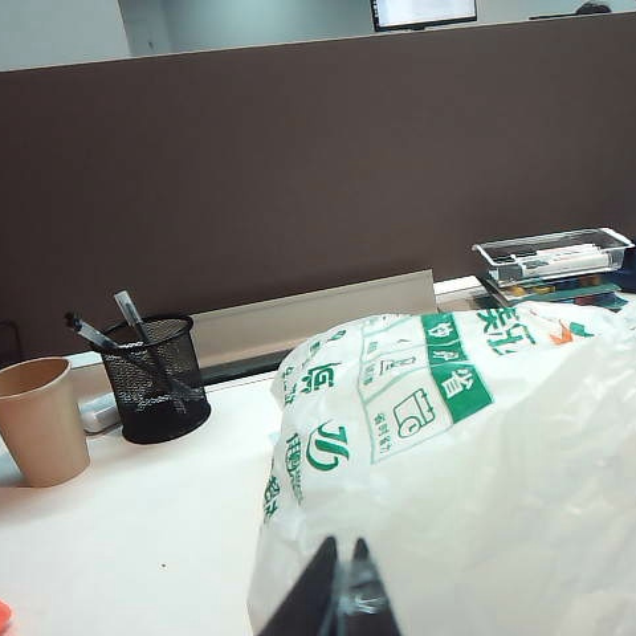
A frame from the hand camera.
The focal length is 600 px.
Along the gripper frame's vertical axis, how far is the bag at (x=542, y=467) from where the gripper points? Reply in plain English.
The TCP, moving up or down in the gripper's own frame to center on the bag at (x=542, y=467), needs to go 110 mm down.

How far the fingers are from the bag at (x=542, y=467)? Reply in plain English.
The distance separating the bag from the fingertips is 193 mm.

